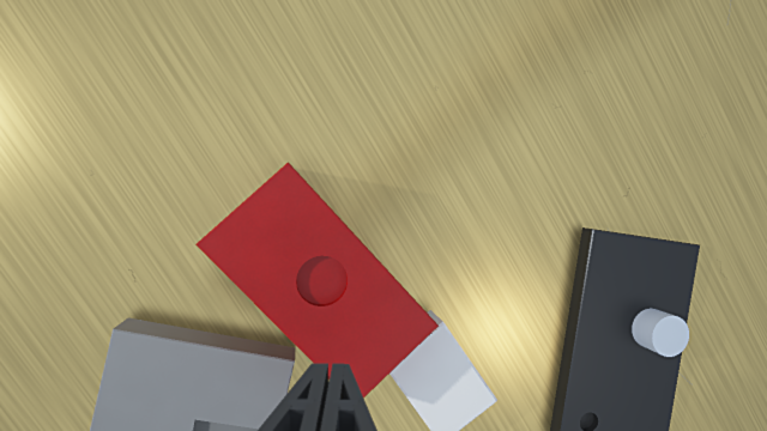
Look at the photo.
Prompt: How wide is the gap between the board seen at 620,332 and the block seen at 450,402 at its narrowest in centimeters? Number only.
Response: 4.1

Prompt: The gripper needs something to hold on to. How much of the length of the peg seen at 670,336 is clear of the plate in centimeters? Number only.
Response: 1.4

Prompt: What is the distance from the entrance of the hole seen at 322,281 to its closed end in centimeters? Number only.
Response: 0.3

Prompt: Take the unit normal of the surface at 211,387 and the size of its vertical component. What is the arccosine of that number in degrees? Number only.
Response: 0

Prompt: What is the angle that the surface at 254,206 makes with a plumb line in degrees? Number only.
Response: 90

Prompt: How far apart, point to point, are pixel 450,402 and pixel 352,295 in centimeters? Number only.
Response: 7.5

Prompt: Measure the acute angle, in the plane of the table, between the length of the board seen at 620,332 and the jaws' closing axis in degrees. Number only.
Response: 82

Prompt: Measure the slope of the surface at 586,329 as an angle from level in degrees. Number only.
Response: 0

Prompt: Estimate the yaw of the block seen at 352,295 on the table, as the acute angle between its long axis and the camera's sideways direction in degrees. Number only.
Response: 48

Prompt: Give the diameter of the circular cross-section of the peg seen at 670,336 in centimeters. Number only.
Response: 2.0

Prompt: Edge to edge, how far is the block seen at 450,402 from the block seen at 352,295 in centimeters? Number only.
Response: 0.6

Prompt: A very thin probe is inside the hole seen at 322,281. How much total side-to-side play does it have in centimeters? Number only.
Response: 1.9

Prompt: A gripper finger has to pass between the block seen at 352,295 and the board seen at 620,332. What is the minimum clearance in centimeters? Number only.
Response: 8.2

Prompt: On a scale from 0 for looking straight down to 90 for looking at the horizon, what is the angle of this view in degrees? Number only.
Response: 10

